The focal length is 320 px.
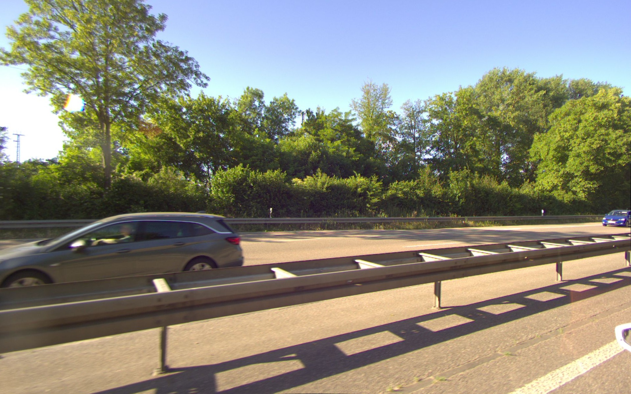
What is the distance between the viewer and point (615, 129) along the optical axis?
127 ft

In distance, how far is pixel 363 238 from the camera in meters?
15.0

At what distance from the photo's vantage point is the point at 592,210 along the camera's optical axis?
1678 inches

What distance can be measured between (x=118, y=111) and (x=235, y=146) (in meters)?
17.7

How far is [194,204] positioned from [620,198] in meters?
58.3

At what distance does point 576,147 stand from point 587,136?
2501 mm

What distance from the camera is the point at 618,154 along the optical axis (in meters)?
38.6

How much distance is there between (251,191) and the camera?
20.1 metres

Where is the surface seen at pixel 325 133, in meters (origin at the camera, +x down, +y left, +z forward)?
(-8.39, -0.96, 42.70)

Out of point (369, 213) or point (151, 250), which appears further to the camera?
point (369, 213)

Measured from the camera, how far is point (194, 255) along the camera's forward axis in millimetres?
6450

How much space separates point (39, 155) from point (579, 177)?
59.7 metres

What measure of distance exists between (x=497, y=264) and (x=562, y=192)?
43635mm

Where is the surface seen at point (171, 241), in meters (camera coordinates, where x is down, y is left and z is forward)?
(0.79, 2.86, 6.33)

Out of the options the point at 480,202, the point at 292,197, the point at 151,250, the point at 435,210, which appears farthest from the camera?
the point at 480,202

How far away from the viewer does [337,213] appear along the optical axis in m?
21.6

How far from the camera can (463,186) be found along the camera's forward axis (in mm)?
30632

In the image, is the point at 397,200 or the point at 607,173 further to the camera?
the point at 607,173

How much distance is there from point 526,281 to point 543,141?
1796 inches

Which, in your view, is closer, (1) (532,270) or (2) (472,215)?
(1) (532,270)

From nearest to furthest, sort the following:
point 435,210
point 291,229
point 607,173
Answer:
1. point 291,229
2. point 435,210
3. point 607,173

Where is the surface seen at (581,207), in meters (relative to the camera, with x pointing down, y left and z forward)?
(0.96, -33.61, 41.22)

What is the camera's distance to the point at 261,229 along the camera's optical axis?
7.30 meters
